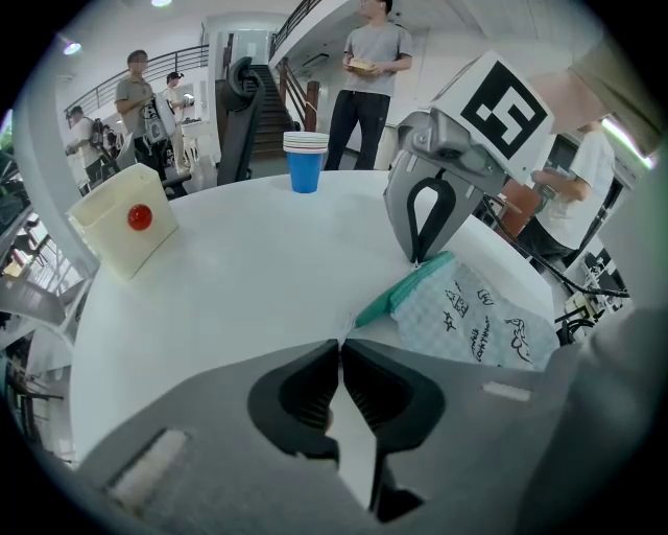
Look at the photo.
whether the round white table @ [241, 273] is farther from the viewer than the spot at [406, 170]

Yep.

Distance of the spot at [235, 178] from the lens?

42.5 cm.

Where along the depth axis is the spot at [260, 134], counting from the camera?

217.0 cm.

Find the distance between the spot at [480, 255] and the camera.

21.1 cm.

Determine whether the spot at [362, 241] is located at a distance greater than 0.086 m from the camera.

Yep.

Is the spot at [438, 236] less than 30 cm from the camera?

Yep.

